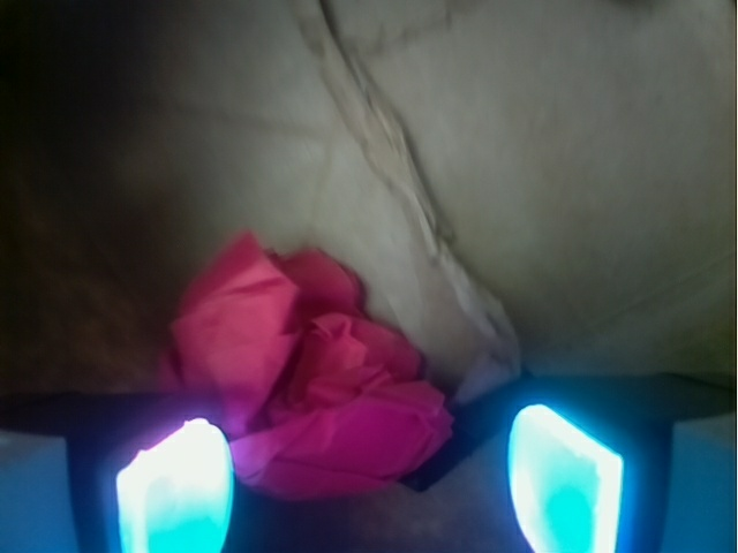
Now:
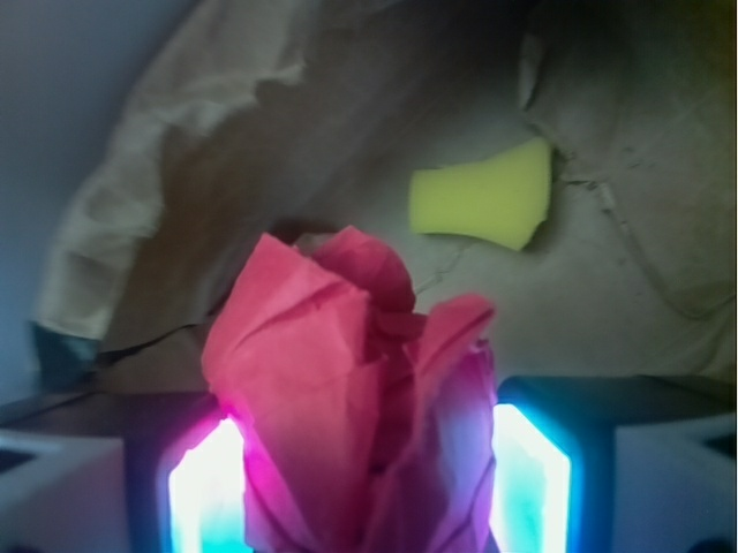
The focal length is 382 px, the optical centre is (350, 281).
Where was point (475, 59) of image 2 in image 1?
out of view
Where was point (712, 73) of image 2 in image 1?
out of view
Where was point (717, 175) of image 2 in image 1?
out of view
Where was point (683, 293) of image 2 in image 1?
out of view
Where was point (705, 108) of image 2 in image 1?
out of view
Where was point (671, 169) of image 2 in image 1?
out of view
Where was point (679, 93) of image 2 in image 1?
out of view
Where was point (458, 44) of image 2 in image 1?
out of view
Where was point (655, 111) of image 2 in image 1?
out of view
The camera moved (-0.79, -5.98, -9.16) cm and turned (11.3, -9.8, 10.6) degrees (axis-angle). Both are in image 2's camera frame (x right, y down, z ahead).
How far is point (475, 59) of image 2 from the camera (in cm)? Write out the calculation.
In image 1: out of view, so can't triangulate
Depth ≈ 19.8 cm
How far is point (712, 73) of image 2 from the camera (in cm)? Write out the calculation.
In image 1: out of view, so can't triangulate
Depth ≈ 15.8 cm
